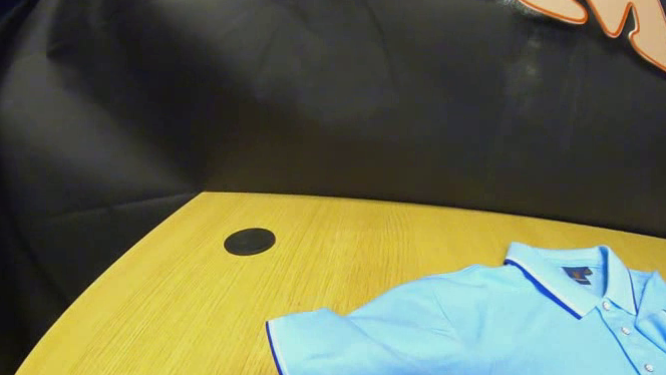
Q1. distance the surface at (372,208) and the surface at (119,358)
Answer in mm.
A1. 331 mm.

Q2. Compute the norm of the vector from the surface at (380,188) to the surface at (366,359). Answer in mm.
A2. 275 mm.

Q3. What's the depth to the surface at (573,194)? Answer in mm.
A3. 365 mm.

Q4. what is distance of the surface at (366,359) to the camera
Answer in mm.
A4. 166 mm.

